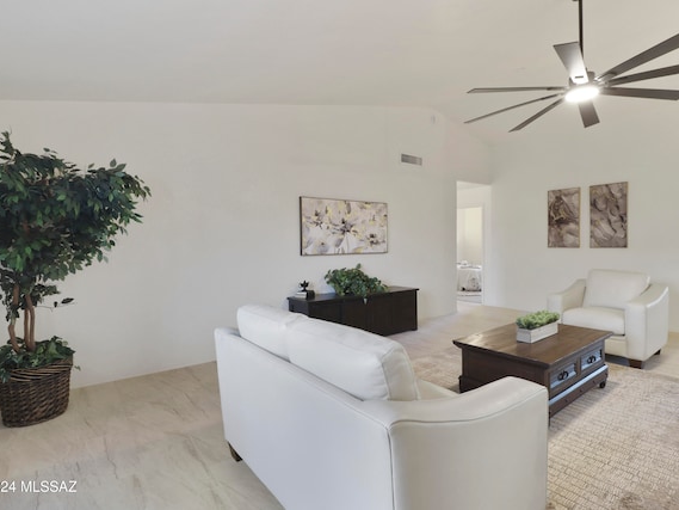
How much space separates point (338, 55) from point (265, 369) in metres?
2.54

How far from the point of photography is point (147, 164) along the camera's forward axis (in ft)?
12.1

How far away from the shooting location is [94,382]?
11.6 feet

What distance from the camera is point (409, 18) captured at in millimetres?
2565

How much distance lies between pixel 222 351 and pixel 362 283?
2.73 meters

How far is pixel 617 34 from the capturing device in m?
3.05

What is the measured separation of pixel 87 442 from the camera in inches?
99.2

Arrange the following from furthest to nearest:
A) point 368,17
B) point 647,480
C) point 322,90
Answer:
point 322,90 > point 368,17 > point 647,480

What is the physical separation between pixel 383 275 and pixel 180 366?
2.82 metres

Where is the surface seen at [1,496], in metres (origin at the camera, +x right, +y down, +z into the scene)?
(-1.73, 1.24, 2.02)

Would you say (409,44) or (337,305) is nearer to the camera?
(409,44)

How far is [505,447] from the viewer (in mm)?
1310

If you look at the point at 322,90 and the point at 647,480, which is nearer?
the point at 647,480

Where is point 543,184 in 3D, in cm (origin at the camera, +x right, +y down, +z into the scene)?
(328, -113, 595)

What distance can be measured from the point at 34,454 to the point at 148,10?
2.70 m

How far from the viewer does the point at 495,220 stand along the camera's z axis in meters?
6.69

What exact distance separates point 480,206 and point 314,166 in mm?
3861

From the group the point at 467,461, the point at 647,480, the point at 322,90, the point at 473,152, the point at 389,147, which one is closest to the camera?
the point at 467,461

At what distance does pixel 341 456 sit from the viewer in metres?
1.22

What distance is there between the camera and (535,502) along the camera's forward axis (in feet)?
4.90

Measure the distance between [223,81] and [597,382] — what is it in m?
3.98

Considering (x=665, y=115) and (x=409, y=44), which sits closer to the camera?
(x=409, y=44)

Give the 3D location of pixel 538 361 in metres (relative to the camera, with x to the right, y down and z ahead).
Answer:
(1.29, 0.68, 2.39)
